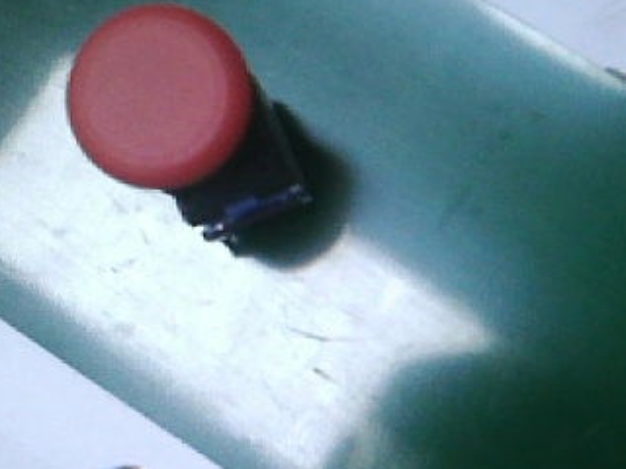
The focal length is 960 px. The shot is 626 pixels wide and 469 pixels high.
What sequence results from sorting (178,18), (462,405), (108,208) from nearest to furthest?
(178,18) → (462,405) → (108,208)

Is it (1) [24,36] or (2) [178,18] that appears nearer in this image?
(2) [178,18]

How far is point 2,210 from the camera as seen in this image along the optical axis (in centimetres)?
28.0

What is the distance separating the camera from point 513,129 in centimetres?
26.0

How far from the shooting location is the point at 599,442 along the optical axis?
0.807 ft

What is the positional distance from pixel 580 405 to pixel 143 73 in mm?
142

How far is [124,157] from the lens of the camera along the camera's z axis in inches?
7.18

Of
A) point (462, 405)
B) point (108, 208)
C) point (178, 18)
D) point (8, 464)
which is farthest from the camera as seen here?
point (8, 464)

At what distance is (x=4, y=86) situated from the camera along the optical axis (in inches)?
11.21

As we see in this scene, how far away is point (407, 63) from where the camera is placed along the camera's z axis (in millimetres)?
267

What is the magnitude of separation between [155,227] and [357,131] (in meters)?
0.062

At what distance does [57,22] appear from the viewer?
285mm

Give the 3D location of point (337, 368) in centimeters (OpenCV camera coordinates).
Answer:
(0.7, 3.6, 26.0)

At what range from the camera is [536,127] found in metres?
0.259

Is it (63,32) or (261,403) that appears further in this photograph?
(63,32)

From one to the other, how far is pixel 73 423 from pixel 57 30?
0.445ft

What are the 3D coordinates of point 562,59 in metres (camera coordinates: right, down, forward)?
(0.068, -0.048, 0.261)

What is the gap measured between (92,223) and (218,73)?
108 mm

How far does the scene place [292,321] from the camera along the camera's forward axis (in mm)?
264

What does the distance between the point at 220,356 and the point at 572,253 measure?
0.100 m

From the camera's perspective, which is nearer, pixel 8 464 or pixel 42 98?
pixel 42 98

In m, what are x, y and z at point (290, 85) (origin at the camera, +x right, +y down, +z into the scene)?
(-0.006, -0.042, 0.272)

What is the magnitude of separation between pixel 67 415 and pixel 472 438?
156 mm
